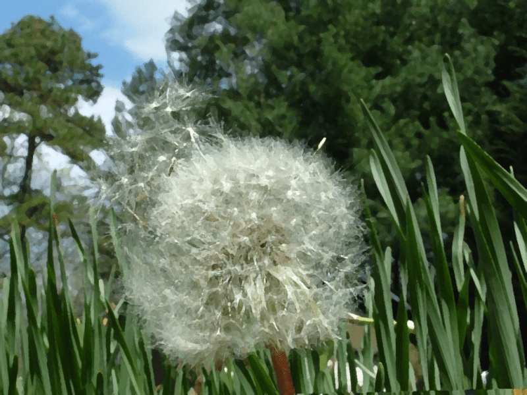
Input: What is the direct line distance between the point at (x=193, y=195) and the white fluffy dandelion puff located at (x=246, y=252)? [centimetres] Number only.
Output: 1.4
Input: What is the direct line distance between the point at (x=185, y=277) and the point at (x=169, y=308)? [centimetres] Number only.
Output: 0.6
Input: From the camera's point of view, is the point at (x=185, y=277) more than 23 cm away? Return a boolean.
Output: false
